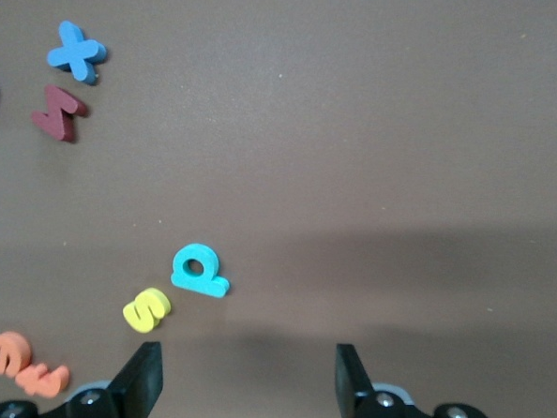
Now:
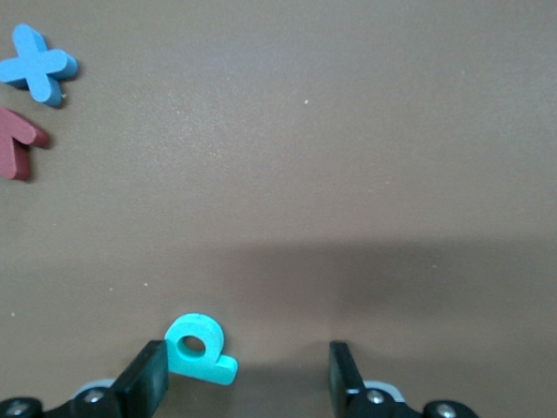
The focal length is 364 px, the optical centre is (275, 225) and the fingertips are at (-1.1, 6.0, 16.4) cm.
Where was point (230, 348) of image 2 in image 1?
[224, 272]
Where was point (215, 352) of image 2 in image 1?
[211, 273]
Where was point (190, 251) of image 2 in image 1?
[193, 196]
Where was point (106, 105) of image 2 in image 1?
[128, 82]
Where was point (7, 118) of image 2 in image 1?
[57, 94]
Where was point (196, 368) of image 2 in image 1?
[197, 284]
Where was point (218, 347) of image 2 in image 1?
[214, 269]
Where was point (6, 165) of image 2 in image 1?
[57, 130]
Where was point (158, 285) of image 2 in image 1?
[170, 222]
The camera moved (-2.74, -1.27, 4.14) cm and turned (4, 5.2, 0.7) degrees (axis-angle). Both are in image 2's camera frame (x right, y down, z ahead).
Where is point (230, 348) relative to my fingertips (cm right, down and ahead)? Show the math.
Same point in image 1: (224, 272)
Lens distortion: small
Corrected for the turn = (224, 272) rotated by (-4, -5.2, -0.7) degrees = (190, 300)
Parallax in y = 300 - 348 = -48 px
Pixels from centre = 300 - 225 = 75 px
Depth = (focal length × move down - pixels from centre × move ahead) / parallax = (364 × (-1.27) - 75 × 4.14) / (-48) = (-462.28 - 310.5) / (-48) = -772.78 / (-48) = 16.1 cm
Right of the camera = (x - centre x) × depth / focal length = (230 - 275) × 16.1 / 364 = -2.0 cm
Down from the camera = (y - centre y) × depth / focal length = (348 - 225) × 16.1 / 364 = 5.4 cm
From the fingertips = (right, down, depth) - fingertips = (-2.0, 5.4, 16.1) - (-1.1, 6.0, 16.4) = (-0.9, -0.6, -0.3) cm
Is that point where the fingertips would close? yes
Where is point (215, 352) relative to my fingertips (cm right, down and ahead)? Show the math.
Same point in image 1: (211, 273)
Lens distortion: small
Corrected for the turn = (211, 273) rotated by (-4, -5.2, -0.7) degrees = (176, 301)
Parallax in y = 301 - 352 = -51 px
Pixels from centre = 301 - 225 = 76 px
Depth = (focal length × move down - pixels from centre × move ahead) / parallax = (364 × (-1.27) - 76 × 4.14) / (-51) = (-462.28 - 314.64) / (-51) = -776.92 / (-51) = 15.2 cm
Right of the camera = (x - centre x) × depth / focal length = (215 - 275) × 15.2 / 364 = -2.5 cm
Down from the camera = (y - centre y) × depth / focal length = (352 - 225) × 15.2 / 364 = 5.3 cm
From the fingertips = (right, down, depth) - fingertips = (-2.5, 5.3, 15.2) - (-1.1, 6.0, 16.4) = (-1.4, -0.7, -1.2) cm
Is that point where the fingertips would close? yes
